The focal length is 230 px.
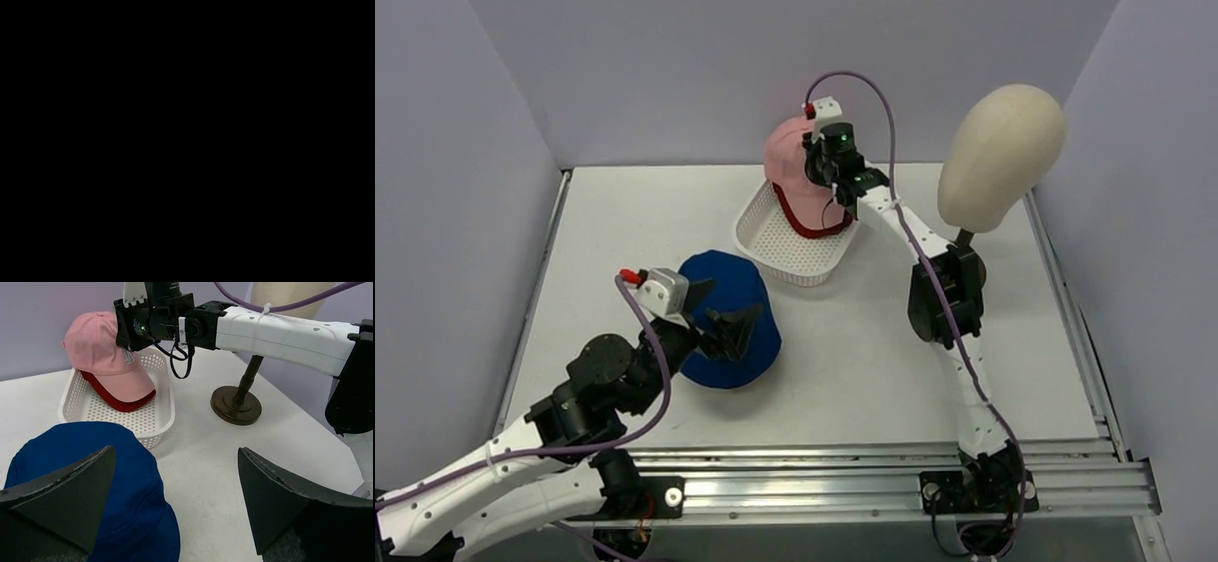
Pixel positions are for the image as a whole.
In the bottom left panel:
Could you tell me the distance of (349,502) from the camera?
0.062m

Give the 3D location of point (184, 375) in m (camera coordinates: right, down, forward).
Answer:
(-0.003, -0.165, 0.766)

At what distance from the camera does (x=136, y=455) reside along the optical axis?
25.4 cm

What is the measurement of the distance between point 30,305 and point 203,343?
0.444 m

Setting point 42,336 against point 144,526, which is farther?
point 42,336

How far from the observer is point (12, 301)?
1.646 ft

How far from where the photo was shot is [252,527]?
4.64 inches

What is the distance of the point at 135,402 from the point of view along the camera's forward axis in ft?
1.963

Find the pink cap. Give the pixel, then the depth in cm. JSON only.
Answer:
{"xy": [99, 343], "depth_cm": 51.4}

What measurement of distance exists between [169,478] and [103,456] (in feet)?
1.254

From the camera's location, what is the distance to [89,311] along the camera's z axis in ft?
1.982

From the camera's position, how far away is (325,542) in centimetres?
5.8

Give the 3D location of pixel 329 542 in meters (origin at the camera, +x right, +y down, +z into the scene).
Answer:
(0.037, 0.030, 0.058)

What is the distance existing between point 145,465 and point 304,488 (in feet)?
0.623

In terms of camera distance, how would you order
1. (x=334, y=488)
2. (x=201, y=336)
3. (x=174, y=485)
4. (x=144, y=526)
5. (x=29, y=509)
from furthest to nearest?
(x=334, y=488) → (x=174, y=485) → (x=201, y=336) → (x=144, y=526) → (x=29, y=509)

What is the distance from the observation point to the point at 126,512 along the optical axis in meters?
0.208

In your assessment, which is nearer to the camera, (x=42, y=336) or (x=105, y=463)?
(x=105, y=463)

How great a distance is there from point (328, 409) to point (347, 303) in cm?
51.4

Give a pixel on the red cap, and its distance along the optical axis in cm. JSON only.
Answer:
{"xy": [125, 401], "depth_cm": 58.3}
